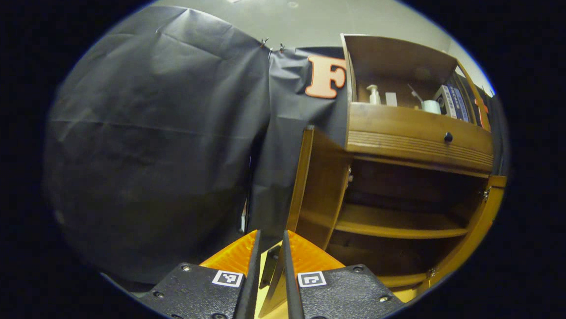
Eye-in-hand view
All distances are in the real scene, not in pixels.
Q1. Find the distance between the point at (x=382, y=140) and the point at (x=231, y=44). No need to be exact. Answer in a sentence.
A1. The segment joining the point at (x=382, y=140) and the point at (x=231, y=44) has a length of 74 cm.

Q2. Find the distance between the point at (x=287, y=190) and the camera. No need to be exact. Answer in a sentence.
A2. The distance between the lens and the point at (x=287, y=190) is 72 cm.

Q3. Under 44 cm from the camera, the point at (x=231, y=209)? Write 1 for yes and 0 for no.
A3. 0

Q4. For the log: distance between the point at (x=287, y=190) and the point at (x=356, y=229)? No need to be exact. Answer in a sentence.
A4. In the real scene, the point at (x=287, y=190) and the point at (x=356, y=229) are separated by 42 cm, point to point.

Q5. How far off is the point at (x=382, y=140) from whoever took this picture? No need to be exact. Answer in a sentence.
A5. The point at (x=382, y=140) appears at a camera distance of 31 cm.

